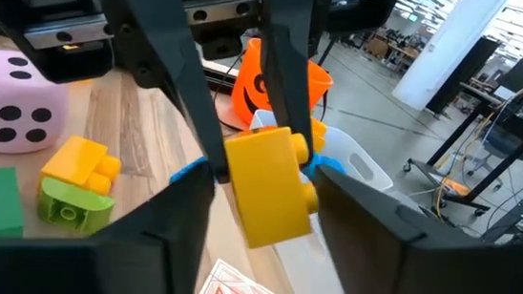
### Camera directions only: what left/right, up/down and forward/back move takes the green block at pixel x=1, y=214 to the small yellow block at pixel x=79, y=165? Measure in cm. Round it. Positive means left and up and forward.
[-2, 3, 7]

### Is the small yellow block at pixel x=79, y=165 narrow enough for fingers limited to a 5 cm opening? Return a boolean.
false

